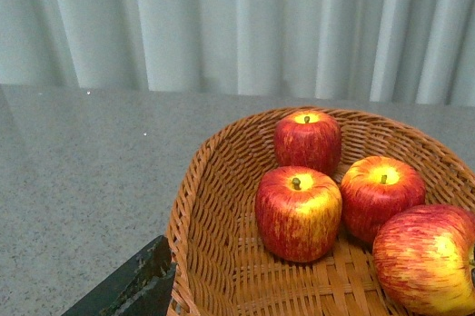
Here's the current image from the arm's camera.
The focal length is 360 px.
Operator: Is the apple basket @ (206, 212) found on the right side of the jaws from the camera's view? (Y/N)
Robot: N.
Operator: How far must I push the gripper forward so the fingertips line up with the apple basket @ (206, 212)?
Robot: 6.0 in.
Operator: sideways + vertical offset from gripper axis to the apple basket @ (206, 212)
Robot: Left by 2.7 in, then down by 4.2 in.
